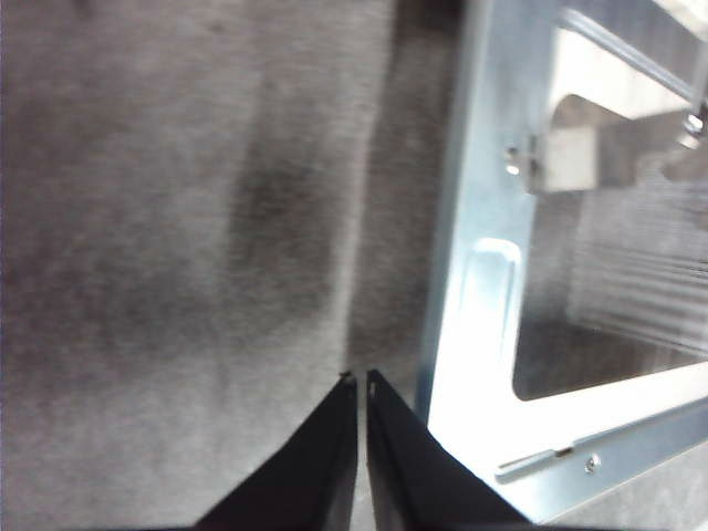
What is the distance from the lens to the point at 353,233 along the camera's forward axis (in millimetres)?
149

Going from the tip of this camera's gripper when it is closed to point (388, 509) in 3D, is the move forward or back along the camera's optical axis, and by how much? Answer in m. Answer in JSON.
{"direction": "back", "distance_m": 0.042}

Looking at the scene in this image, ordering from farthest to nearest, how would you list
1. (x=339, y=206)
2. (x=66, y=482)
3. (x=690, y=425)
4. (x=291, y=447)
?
(x=690, y=425)
(x=339, y=206)
(x=66, y=482)
(x=291, y=447)

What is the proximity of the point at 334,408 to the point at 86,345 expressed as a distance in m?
0.058

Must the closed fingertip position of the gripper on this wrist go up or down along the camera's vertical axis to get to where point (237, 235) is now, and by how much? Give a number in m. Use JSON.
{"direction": "up", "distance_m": 0.038}

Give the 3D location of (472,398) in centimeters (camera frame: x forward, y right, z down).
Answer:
(13.1, 2.9, 3.4)

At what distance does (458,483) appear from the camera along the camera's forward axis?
0.242ft

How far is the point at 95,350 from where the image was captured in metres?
0.113

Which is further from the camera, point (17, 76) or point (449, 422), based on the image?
point (449, 422)

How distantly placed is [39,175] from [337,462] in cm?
8.2

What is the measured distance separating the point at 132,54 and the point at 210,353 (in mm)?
72

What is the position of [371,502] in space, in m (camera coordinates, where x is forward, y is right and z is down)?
(0.169, 0.003, 0.079)

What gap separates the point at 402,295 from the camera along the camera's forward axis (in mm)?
164

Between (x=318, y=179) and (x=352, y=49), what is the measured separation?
37 mm

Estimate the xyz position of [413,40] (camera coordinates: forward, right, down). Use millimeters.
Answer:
(152, 15, -68)

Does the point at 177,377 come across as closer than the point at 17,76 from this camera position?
No

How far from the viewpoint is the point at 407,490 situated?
0.236 ft

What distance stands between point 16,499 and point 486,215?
0.123 meters

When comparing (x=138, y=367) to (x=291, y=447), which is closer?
(x=291, y=447)

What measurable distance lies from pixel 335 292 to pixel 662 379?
5.82 inches

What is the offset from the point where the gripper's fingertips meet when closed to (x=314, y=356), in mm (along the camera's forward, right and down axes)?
(25, -15, -3)

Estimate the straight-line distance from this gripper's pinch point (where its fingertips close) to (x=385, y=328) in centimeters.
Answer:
4.1

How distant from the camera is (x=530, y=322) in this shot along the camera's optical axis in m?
0.209

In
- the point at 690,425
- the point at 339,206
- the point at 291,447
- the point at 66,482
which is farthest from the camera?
the point at 690,425

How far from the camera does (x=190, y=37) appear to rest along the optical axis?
115mm

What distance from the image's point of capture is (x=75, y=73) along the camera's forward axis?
0.103 m

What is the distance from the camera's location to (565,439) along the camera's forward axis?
163mm
